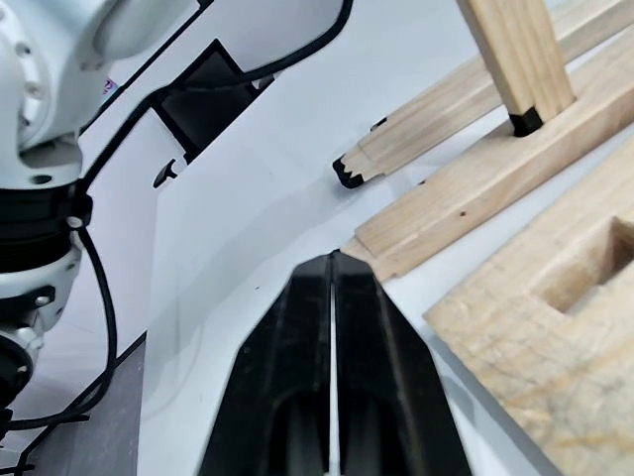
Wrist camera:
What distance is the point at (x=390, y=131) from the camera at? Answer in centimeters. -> The depth is 22.0 cm.
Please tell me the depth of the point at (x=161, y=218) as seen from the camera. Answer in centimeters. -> Estimated at 51.6 cm.
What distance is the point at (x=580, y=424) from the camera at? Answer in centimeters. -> 7.5 cm.
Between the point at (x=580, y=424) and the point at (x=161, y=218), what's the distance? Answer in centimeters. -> Best guess: 56.4 cm.
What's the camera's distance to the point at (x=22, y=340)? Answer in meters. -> 0.167 m.
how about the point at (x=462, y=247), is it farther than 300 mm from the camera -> No.
